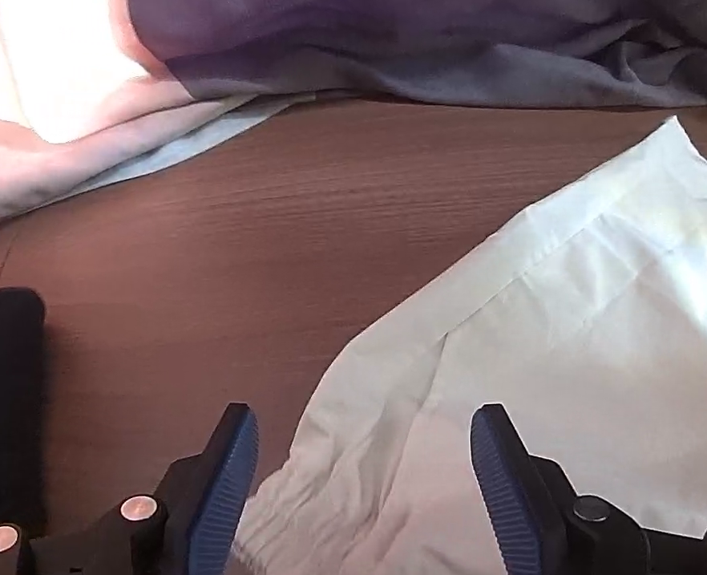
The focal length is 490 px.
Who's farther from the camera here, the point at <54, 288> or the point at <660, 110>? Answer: I think the point at <660, 110>.
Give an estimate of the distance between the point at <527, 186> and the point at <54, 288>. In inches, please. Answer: Around 12.0 inches, point to point.
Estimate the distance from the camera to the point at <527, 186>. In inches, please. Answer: The camera is 11.4 inches from the point at <527, 186>.
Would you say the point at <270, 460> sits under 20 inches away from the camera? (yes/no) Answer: yes
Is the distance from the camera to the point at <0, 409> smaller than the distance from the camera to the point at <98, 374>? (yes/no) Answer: yes
